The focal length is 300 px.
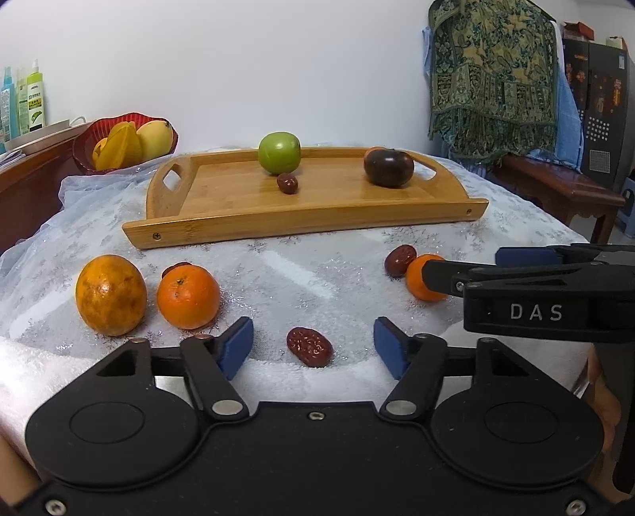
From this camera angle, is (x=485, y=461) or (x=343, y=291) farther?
(x=343, y=291)

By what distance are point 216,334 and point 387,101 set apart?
808 mm

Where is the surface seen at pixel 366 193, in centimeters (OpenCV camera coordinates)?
(6.0, -6.9, 35.1)

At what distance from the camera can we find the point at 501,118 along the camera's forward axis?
2.342ft

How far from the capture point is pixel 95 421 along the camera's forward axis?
0.143 ft

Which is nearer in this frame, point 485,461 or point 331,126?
point 485,461

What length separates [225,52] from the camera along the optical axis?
1.958 ft

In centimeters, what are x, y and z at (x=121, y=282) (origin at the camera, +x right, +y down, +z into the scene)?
(-12.0, 2.0, 15.4)

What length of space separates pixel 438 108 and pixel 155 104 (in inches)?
30.50

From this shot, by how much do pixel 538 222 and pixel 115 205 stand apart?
0.612m

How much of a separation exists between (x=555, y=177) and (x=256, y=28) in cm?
85.4

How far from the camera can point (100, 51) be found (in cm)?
48.0

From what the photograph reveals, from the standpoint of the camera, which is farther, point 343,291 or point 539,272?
point 343,291

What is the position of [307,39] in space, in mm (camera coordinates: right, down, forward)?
(-22, -547, 628)

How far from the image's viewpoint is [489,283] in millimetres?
115

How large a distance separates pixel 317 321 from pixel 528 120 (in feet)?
3.335

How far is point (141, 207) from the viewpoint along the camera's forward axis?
0.318 meters

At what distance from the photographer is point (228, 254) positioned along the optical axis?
9.57 inches

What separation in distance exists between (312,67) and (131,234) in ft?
2.175

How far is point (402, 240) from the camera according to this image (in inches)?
10.76

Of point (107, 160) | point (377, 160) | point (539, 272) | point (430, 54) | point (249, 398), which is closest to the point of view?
point (539, 272)

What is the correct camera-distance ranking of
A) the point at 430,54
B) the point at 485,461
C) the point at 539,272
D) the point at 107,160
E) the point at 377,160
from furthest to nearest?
the point at 430,54 > the point at 107,160 > the point at 377,160 > the point at 539,272 > the point at 485,461

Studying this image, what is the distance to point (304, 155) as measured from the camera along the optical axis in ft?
1.573
